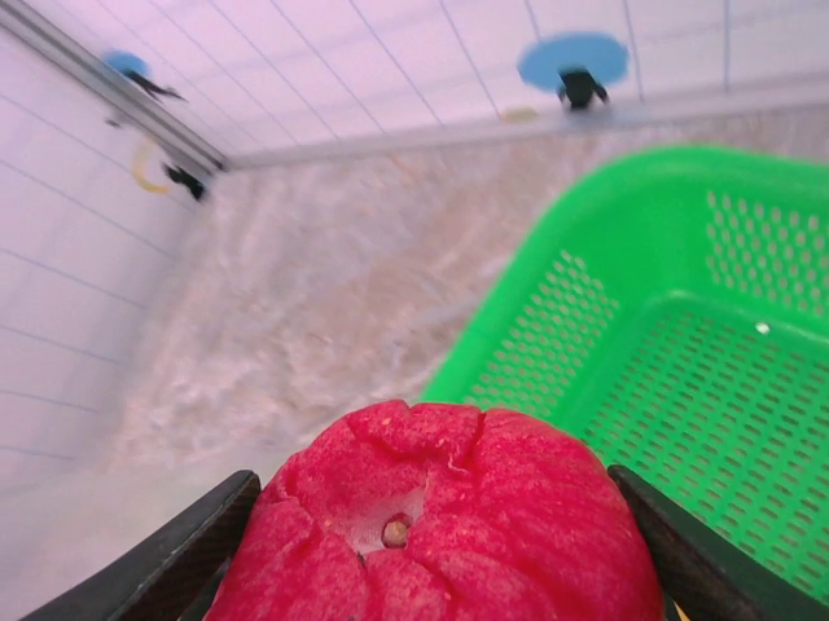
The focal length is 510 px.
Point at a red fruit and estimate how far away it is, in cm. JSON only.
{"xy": [430, 510], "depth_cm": 7.6}
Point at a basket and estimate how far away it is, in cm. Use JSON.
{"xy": [654, 322], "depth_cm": 31.0}
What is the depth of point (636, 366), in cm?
30.6
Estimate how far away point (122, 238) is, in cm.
69.9
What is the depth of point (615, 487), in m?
0.083
